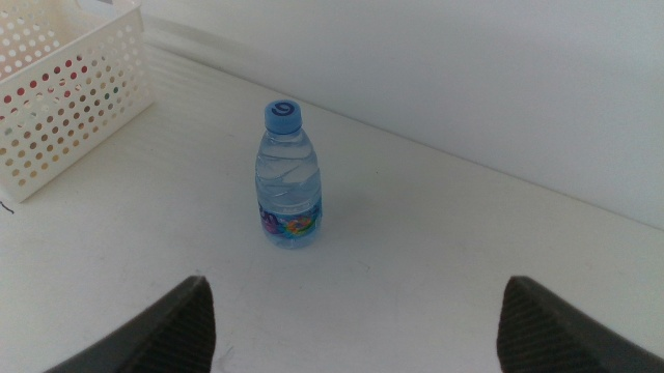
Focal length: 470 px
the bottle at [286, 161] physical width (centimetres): 6.2
